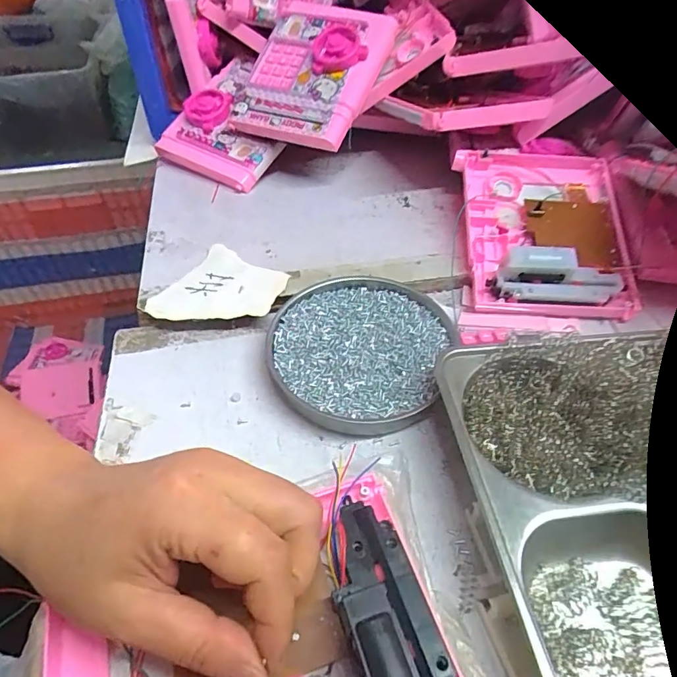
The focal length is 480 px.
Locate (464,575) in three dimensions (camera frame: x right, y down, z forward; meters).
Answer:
(0.070, 0.131, 0.265)

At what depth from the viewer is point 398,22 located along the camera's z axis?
519 millimetres

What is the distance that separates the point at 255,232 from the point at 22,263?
3.301ft

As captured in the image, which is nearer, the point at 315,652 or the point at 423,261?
the point at 315,652

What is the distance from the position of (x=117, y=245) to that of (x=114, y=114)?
1063 millimetres

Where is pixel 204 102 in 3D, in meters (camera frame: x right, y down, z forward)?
(-0.147, -0.259, 0.525)

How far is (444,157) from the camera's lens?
52.7 centimetres

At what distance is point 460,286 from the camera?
1.366 feet

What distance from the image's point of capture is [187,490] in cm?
17.8

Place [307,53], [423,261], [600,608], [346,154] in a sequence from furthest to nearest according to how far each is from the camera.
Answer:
[346,154]
[307,53]
[423,261]
[600,608]

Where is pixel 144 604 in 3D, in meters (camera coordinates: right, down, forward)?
(-0.071, 0.098, 0.176)

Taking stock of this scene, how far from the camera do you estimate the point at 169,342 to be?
0.378 meters

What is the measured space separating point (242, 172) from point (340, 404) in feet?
0.954

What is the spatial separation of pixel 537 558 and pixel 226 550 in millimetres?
179

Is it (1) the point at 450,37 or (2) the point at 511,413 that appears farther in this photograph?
(1) the point at 450,37

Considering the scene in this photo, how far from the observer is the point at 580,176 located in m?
0.457

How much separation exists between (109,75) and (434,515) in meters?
2.084

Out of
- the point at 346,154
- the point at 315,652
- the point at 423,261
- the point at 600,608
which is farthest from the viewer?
the point at 346,154

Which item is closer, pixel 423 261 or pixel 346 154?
pixel 423 261

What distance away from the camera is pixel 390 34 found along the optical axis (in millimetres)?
496

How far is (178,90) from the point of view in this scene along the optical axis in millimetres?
585

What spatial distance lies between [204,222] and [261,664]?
0.392 metres

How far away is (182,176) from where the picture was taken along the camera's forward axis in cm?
52.6
